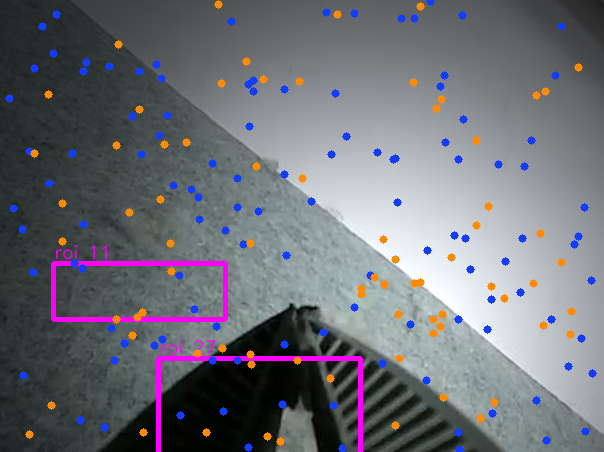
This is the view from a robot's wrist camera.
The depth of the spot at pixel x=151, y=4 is 43.7 centimetres.
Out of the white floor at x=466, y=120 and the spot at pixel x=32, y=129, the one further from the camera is the white floor at x=466, y=120.
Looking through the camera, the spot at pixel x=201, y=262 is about 33.3 centimetres away.
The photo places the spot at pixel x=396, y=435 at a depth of 9.1 centimetres.
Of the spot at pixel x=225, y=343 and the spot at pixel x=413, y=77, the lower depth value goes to the spot at pixel x=225, y=343.
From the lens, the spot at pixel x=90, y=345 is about 25.2 centimetres away.
